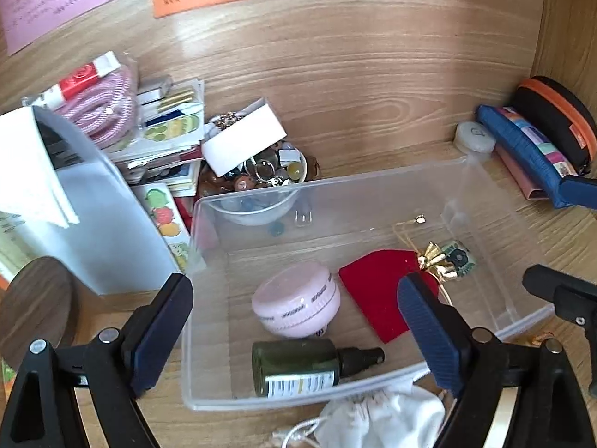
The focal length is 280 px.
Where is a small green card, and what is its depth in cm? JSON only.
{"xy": [461, 259], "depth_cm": 22.6}
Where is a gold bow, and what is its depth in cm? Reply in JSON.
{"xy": [431, 261], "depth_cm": 20.9}
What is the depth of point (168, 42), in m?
0.220
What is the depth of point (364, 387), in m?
0.120
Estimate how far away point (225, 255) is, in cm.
27.1
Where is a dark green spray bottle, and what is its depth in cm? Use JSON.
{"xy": [296, 368], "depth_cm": 15.3}
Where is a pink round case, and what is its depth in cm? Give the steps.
Location: (296, 306)
Endpoints: (264, 327), (335, 279)
Size in pixels = √((335 − 264)² + (327 − 279)²) = 86 px
Actual size ≈ 5.7 cm
Distance from the camera = focal length × actual size / size in pixels = 280 × 5.7 / 86 = 18.6 cm
